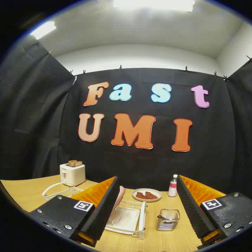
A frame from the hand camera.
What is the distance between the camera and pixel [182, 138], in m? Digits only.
0.794

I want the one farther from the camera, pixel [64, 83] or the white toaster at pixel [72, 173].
pixel [64, 83]

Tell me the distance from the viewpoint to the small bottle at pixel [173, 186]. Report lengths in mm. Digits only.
561

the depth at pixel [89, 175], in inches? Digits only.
35.4

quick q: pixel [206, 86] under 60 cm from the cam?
No

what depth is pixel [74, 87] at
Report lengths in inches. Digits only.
49.7

